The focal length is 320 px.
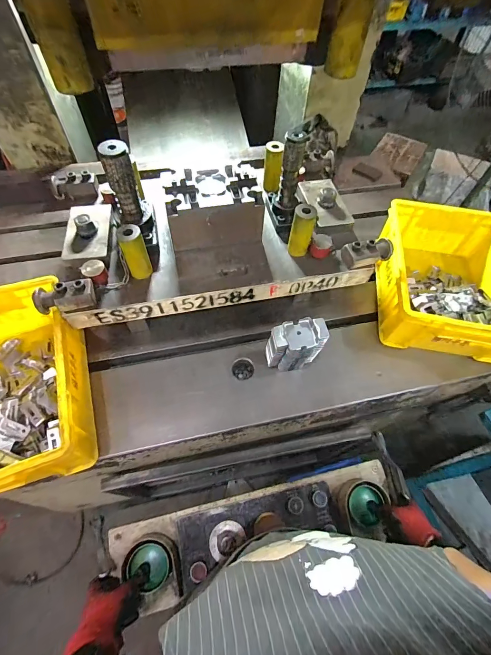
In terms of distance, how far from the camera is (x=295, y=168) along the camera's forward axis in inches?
22.86

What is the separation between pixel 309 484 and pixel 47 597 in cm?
125.4

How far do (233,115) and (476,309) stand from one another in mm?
1115

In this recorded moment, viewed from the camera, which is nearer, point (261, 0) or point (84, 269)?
point (261, 0)

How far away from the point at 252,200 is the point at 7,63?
652 mm

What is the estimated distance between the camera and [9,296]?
0.581 meters

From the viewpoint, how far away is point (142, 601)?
0.541m

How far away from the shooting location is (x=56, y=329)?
52.6 cm

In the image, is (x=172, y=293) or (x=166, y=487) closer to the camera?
(x=172, y=293)

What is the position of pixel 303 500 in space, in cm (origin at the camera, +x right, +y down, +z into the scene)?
(11.5, 34.0, 62.1)

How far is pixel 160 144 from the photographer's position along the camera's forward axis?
1.160m

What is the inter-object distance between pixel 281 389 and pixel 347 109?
85.8 cm

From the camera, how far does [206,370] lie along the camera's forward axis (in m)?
0.664

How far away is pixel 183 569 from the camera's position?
0.566m

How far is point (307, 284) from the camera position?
625mm

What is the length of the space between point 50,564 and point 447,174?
283.4 cm

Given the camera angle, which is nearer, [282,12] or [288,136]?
[282,12]

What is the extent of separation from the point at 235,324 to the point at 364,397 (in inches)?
12.14

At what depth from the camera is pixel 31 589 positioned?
1.208 m

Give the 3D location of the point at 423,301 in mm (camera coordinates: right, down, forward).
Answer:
(388, -58, 688)

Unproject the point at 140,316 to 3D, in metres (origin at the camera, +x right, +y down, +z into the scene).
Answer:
(-0.196, -0.020, 0.588)

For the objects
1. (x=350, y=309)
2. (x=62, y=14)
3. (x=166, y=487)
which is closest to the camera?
(x=62, y=14)

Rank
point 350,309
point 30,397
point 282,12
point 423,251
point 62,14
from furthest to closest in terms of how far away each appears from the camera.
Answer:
point 423,251 → point 350,309 → point 30,397 → point 282,12 → point 62,14
